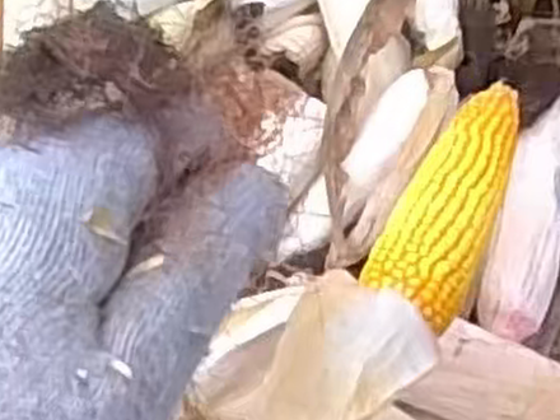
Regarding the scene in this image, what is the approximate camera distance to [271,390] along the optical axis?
1.392ft

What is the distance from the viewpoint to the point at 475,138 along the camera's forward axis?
1.981 ft

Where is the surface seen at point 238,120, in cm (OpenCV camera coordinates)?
(-3.5, -7.5, 83.1)

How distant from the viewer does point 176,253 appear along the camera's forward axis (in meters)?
0.226

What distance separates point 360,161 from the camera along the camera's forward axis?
743 millimetres

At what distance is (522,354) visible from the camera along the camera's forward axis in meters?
0.706

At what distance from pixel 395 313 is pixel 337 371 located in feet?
0.192

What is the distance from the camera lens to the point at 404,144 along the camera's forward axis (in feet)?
2.433

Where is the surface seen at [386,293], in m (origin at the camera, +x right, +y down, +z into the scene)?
(0.052, 0.041, 0.509)

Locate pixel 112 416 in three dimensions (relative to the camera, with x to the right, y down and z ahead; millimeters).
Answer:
(-34, 42, 207)

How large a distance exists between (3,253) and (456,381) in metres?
0.525

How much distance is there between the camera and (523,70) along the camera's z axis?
830 millimetres

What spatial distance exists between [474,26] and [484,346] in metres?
0.262

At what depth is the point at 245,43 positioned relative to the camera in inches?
32.91

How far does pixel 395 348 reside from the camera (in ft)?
1.555

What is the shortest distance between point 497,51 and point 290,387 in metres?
0.474

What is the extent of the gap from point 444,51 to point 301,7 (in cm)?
13.6
